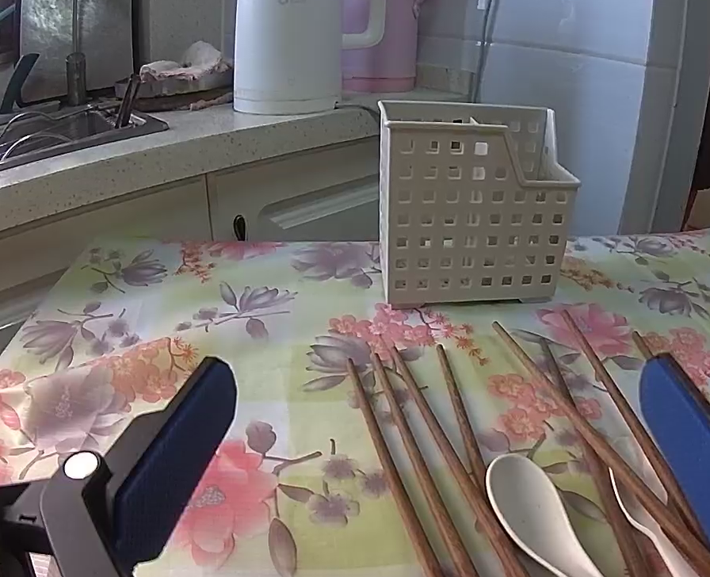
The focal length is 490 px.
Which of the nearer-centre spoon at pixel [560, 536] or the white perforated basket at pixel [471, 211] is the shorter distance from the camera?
nearer-centre spoon

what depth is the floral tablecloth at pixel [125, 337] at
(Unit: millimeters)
347

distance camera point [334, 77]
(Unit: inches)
23.6

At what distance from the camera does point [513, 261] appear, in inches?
14.5

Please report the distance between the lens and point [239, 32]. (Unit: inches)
22.0

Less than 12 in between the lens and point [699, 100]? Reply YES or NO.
NO

